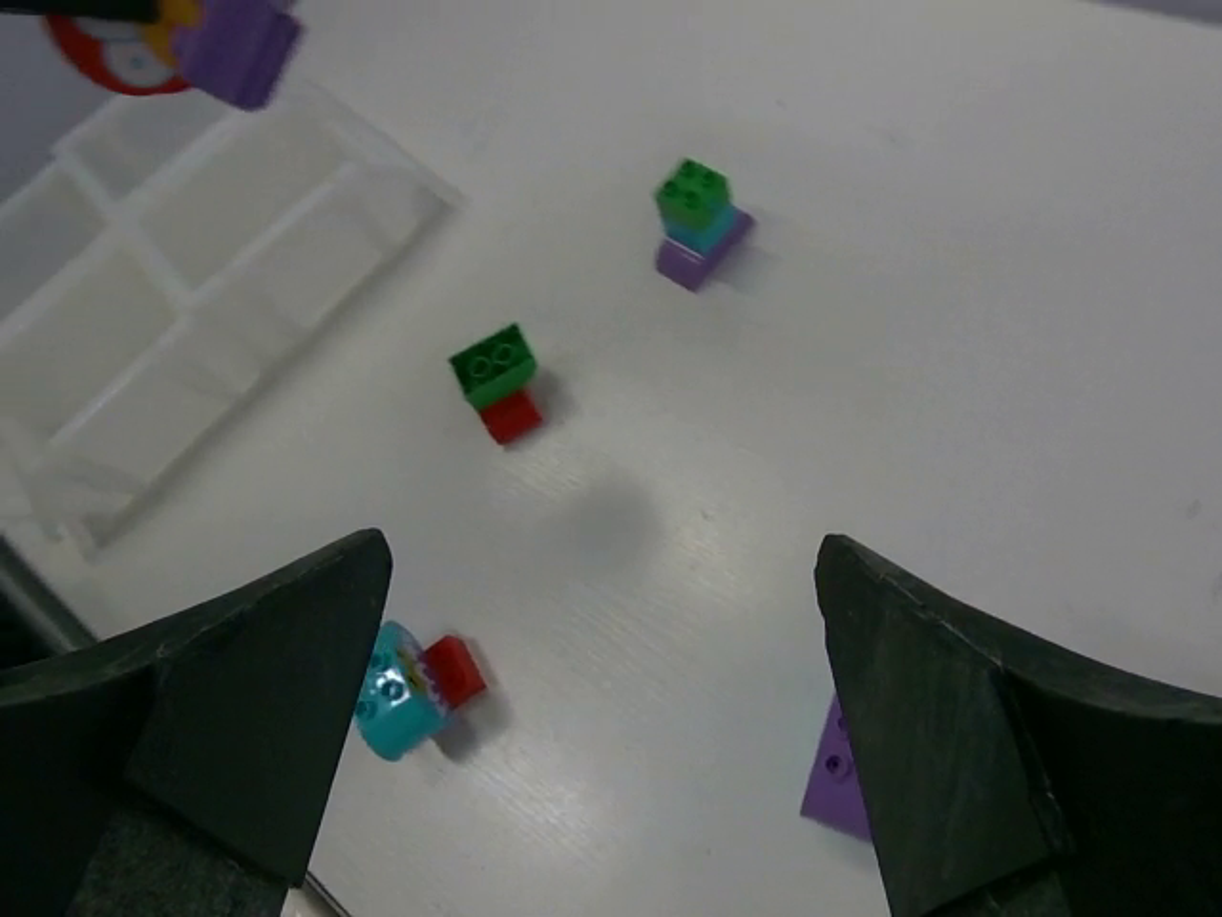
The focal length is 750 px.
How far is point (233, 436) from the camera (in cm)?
52.0
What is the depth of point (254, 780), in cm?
9.8
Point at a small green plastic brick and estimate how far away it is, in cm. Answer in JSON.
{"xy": [493, 367], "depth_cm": 44.0}
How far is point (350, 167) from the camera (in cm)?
47.9
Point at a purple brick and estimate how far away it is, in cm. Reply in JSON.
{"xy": [833, 801], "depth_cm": 28.1}
